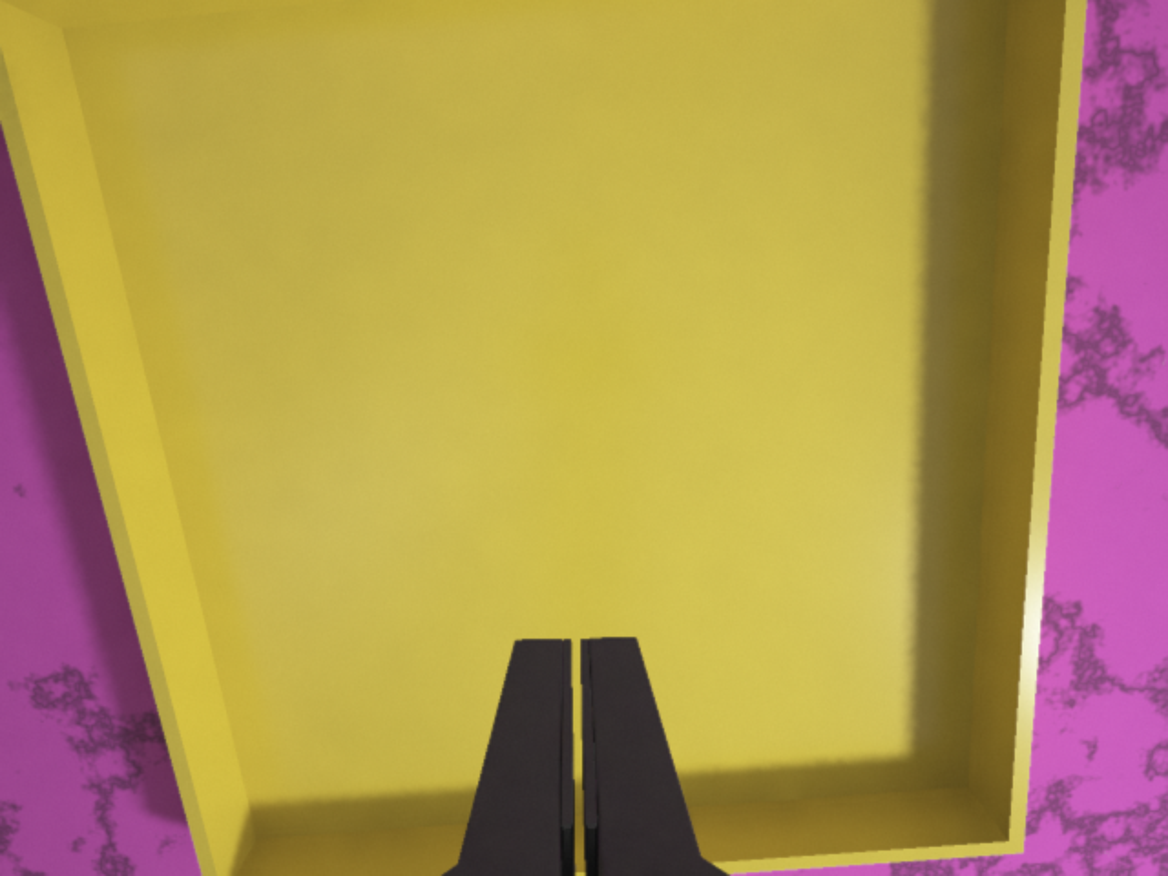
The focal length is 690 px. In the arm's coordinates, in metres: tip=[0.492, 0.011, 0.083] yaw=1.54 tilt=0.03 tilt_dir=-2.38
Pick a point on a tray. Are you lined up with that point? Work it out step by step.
Tray: pixel (566, 395)
Where the gripper would land: (582, 440)
Offset right in the picture ≈ -0.004 m
Offset up in the picture ≈ 0.015 m
Picture right, in the arm's axes = (cos(yaw), sin(yaw)) = (cos(1.54), sin(1.54)) = (0.031, 1.000)
Picture up, in the arm's axes = (-sin(yaw), cos(yaw)) = (-1.000, 0.031)
Move = offset right × picture right + offset up × picture up = -0.004 × (0.031, 1.000) + 0.015 × (-1.000, 0.031) = (-0.015, -0.004) m
Goal = tip + move = (0.492, 0.011) + (-0.015, -0.004) = (0.477, 0.007) m
Length of the move = √((-0.015)² + (-0.004)²) = 0.016 m
Lined up (within 0.02 m)? 0.016 < 0.02, so yes
